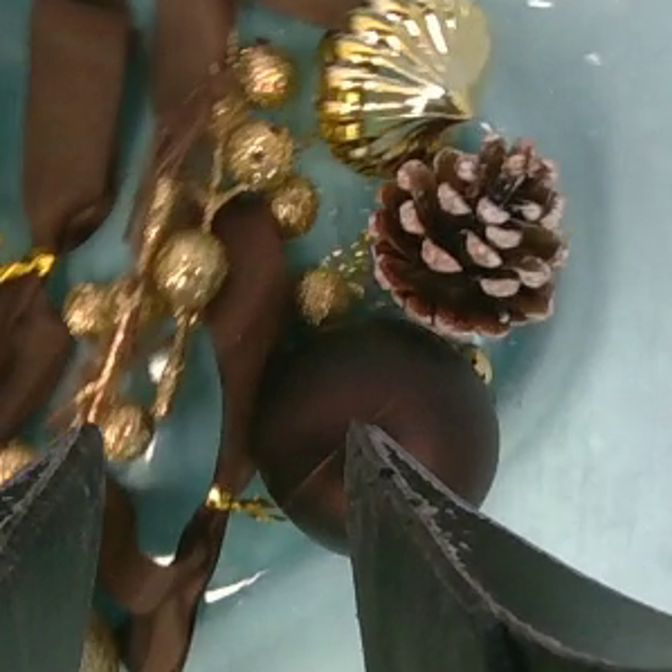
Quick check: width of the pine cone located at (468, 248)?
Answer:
36 millimetres
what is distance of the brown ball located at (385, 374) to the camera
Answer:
165 millimetres
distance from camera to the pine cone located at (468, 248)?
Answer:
166 millimetres
